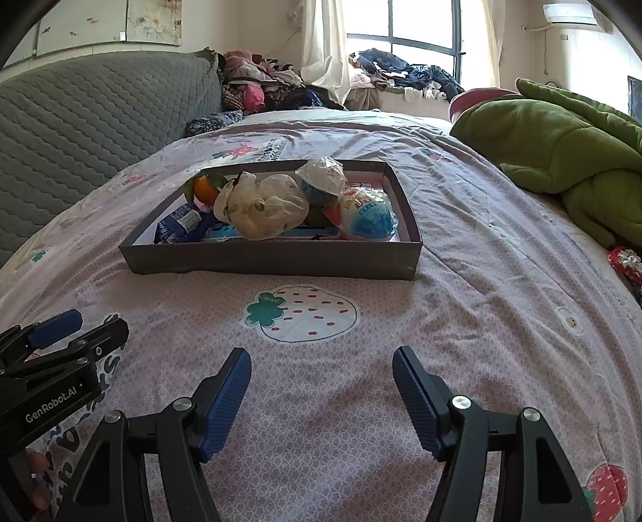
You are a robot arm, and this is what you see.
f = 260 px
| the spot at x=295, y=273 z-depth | 8.3 in |
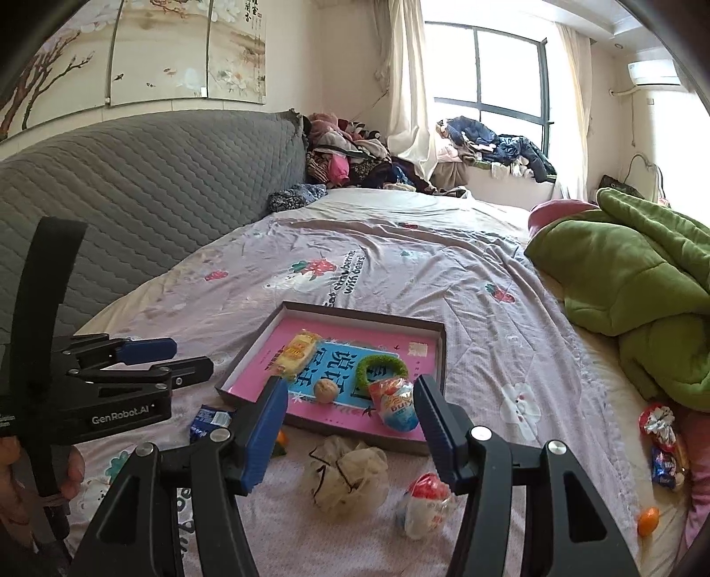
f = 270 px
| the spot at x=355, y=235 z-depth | 32.9 in |
